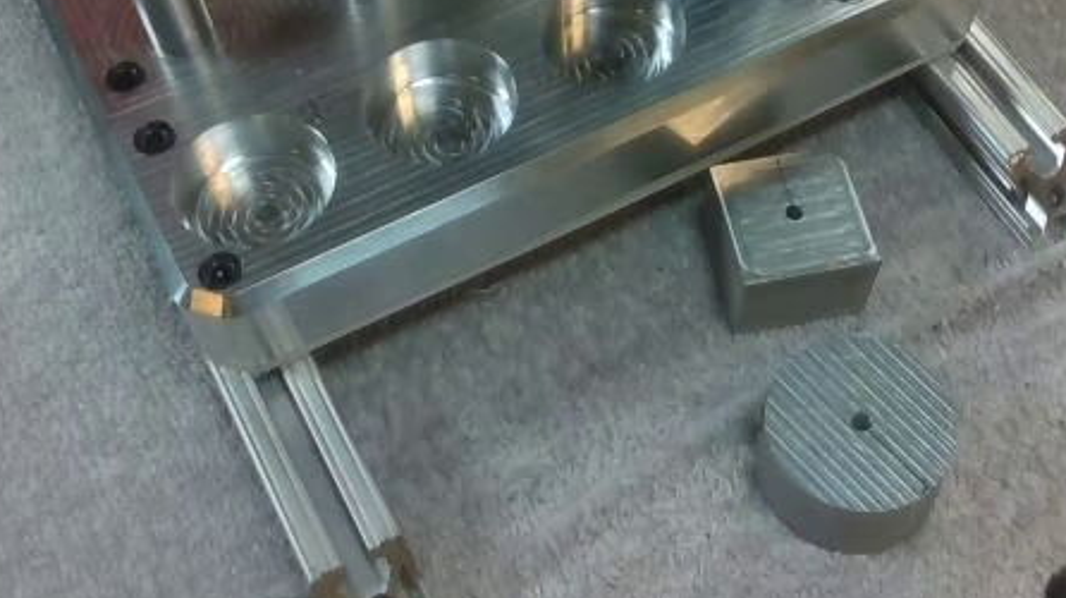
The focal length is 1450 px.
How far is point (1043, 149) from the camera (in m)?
0.422
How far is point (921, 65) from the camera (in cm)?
43.7
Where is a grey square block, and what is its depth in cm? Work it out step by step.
Position in the image: (792, 245)
Endpoints: (776, 157), (806, 322)
Span in the image = sqrt((806 - 776)^2 + (322 - 157)^2) = 168 px
Physical span: about 4.7 cm
Depth = focal length * physical span / span in the image = 1450 * 4.7 / 168 = 40.6 cm
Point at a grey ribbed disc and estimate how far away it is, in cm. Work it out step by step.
Position in the image: (856, 443)
Endpoints: (810, 538), (896, 346)
Span in the image = sqrt((896 - 810)^2 + (538 - 346)^2) = 210 px
Physical span: about 5.4 cm
Depth = focal length * physical span / span in the image = 1450 * 5.4 / 210 = 37.3 cm
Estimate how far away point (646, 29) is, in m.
0.403
